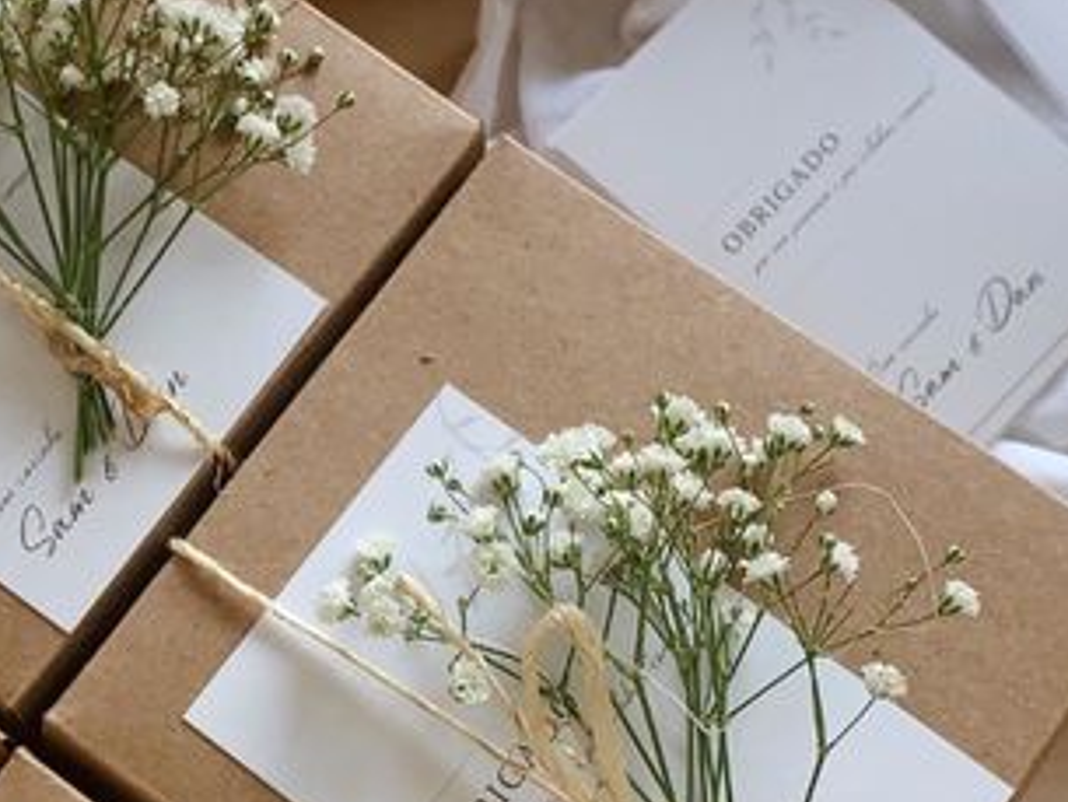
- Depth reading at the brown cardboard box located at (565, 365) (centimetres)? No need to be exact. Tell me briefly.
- It's 63 centimetres away.
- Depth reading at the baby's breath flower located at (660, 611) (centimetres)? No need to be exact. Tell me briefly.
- Maybe 60 centimetres.
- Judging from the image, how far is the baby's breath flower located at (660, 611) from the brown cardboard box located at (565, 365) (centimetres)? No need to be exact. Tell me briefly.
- Estimated: 4 centimetres.
